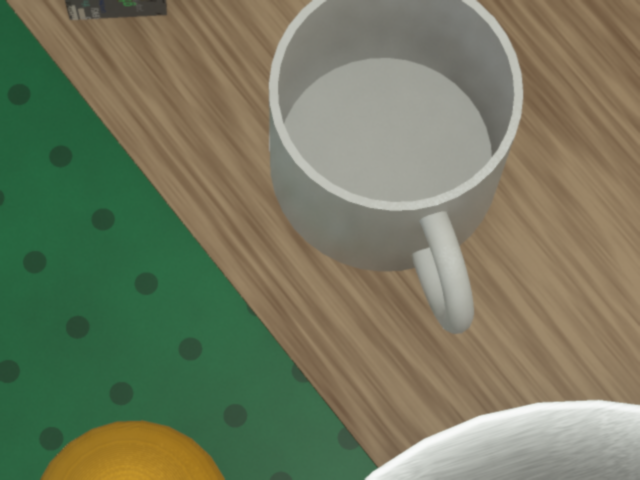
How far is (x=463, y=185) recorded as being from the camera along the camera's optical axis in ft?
2.142

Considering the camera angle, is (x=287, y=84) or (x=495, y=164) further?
(x=287, y=84)

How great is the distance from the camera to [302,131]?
2.405 ft

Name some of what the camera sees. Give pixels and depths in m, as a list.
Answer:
- mug [394,135]: 0.733 m

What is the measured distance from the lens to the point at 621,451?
68.8 centimetres

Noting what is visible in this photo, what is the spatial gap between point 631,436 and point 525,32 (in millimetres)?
165

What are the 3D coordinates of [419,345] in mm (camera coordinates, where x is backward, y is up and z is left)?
(-714, -39, -37)

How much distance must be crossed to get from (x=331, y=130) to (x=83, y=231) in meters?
0.100

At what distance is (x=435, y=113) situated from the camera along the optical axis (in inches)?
28.98

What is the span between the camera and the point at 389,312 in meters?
0.718

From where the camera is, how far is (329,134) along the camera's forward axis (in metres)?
0.733

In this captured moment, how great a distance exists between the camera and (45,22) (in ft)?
2.454

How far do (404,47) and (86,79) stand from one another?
0.400 ft

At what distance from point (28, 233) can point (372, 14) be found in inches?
6.00

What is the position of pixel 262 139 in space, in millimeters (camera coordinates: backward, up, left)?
(-736, 38, 22)

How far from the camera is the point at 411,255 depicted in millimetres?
705

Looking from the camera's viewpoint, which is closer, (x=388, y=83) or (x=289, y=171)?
(x=289, y=171)
